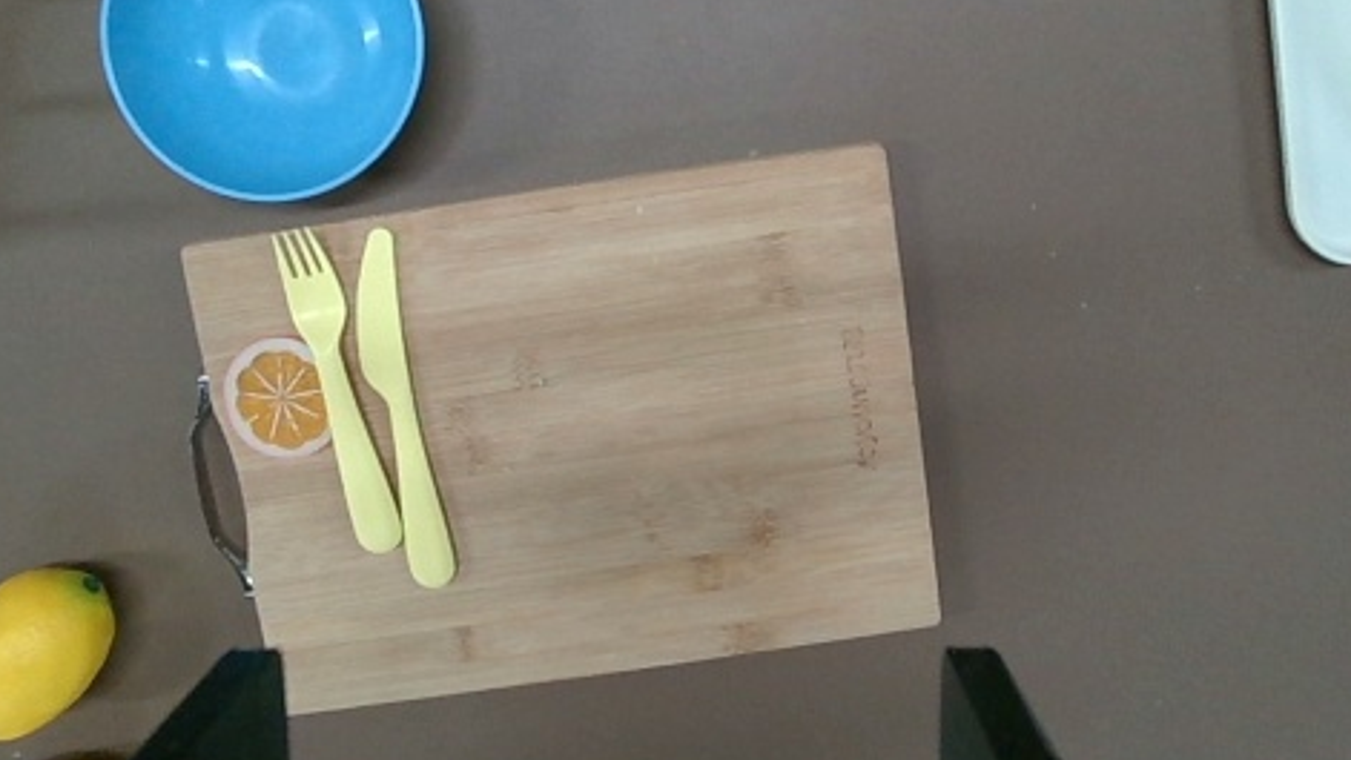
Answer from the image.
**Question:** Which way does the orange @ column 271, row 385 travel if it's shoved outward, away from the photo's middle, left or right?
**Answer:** left

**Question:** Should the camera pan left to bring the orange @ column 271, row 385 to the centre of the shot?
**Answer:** yes

